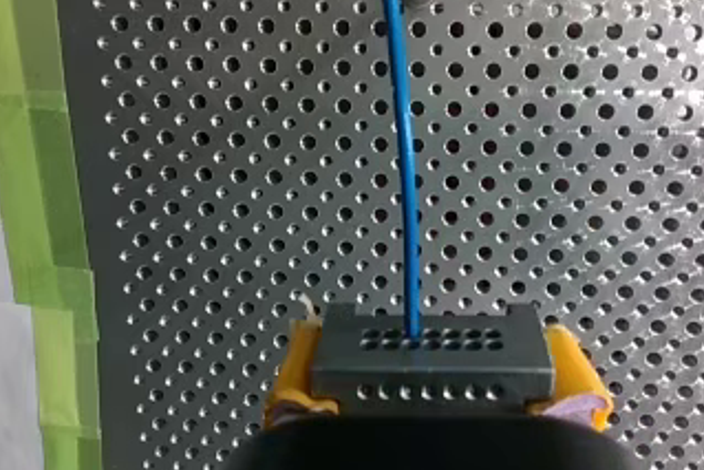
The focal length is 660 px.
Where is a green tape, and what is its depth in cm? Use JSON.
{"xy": [18, 49], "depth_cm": 36.3}
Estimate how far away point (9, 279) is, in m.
0.402
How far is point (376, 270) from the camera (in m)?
0.384
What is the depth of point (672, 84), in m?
0.345
